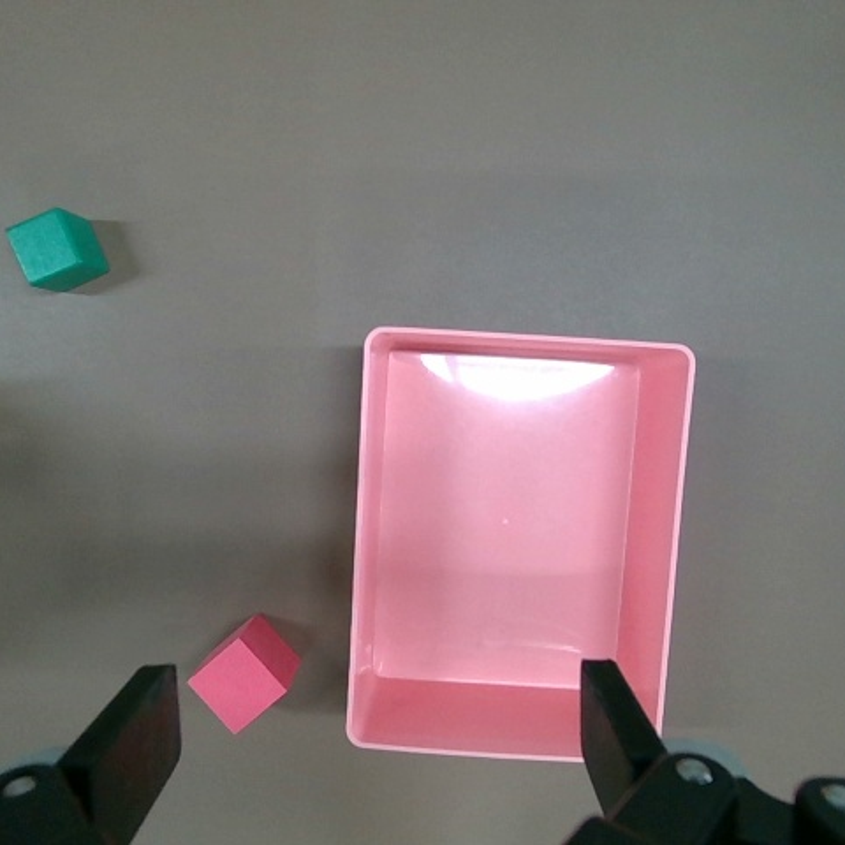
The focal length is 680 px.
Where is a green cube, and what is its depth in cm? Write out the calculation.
Pixel: (55, 245)
Edge pixels: (42, 214), (74, 287)
Size in the image = √((74 - 42)² + (287 - 214)²) = 80 px
Physical size ≈ 6.2 cm
Distance from the camera = focal length × physical size / size in the image = 680 × 6.2 / 80 = 52.7 cm
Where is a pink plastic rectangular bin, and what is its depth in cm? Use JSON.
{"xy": [520, 465], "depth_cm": 59.5}
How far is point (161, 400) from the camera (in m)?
0.601
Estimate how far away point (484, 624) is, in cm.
60.9
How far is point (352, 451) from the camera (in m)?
0.601
